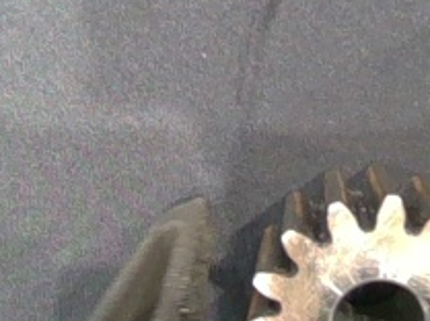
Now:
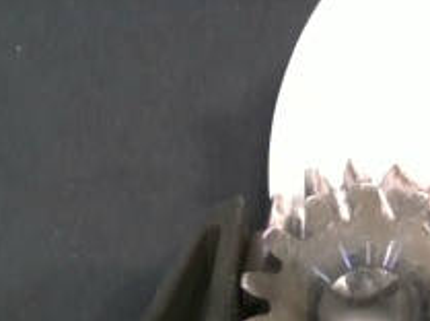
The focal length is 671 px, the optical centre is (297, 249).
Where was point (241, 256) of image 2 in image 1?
on the gripper
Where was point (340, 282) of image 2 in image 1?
moved
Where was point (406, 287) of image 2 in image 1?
moved
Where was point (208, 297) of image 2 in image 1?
on the gripper
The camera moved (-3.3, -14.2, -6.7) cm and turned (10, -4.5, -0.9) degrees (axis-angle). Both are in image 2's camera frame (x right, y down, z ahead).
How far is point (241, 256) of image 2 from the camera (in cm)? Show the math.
In image 1: it moves with the camera, so can't triangulate
Estimated depth ≈ 10.9 cm
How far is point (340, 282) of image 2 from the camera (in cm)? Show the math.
In image 1: it moved, so can't triangulate
Estimated depth ≈ 10.5 cm
